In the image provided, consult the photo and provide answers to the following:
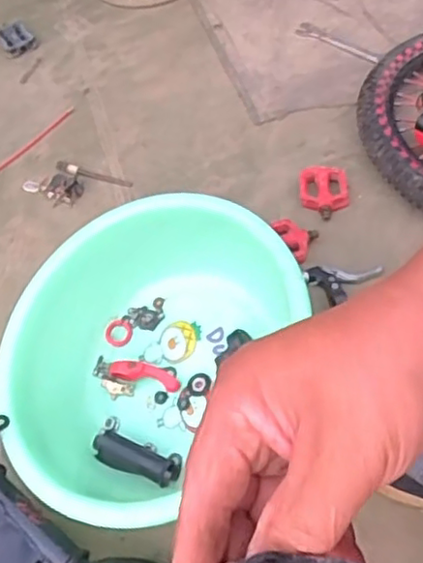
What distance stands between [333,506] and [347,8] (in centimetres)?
126.6

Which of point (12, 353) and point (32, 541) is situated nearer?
point (32, 541)

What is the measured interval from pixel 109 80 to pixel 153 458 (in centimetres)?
78.6

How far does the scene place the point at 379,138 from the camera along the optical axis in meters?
0.952

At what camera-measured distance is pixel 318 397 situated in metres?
0.224

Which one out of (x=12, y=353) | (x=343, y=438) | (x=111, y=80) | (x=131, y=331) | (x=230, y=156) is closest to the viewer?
(x=343, y=438)

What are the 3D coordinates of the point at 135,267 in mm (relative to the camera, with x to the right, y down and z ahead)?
(-98, -20, 811)

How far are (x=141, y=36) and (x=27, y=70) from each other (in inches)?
10.14

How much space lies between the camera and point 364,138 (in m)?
1.002

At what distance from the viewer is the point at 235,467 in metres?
0.239

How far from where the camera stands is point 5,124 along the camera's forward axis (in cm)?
117.9

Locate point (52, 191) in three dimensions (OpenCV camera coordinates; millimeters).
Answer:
(-259, -149, 1017)

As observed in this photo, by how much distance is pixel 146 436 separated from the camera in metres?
0.770

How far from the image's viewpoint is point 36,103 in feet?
3.873

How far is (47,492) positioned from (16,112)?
78.6 cm

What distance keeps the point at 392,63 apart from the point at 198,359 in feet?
2.082

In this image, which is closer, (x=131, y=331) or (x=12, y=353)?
(x=12, y=353)

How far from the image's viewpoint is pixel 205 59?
1.271 meters

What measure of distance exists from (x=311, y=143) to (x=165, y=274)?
0.433m

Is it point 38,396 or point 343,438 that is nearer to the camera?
point 343,438

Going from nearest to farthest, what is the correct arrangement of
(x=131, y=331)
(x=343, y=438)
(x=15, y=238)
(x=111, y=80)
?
(x=343, y=438) → (x=131, y=331) → (x=15, y=238) → (x=111, y=80)

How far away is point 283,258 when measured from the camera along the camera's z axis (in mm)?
665

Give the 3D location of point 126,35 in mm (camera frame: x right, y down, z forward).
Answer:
(-187, -540, 1324)
